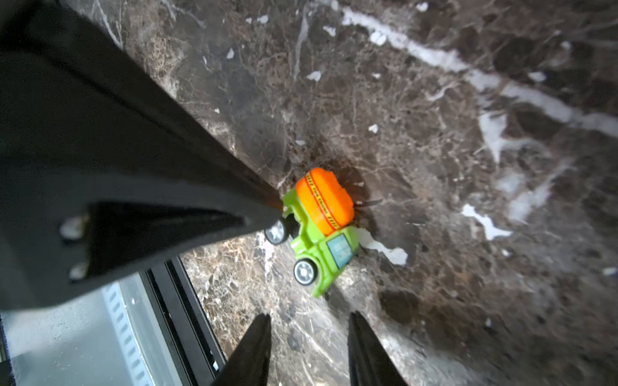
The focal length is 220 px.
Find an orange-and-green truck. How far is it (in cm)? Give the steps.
Position in the image: (318, 205)
Edges: (283, 196), (349, 261)
Size in the image = √((349 - 283)² + (261 - 196)²) = 93 px
Actual size ≈ 4.2 cm
Depth = focal length × actual size / size in the image = 220 × 4.2 / 93 = 9.9 cm
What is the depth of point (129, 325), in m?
0.21
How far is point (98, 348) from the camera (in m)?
0.23
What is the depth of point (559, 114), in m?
0.08
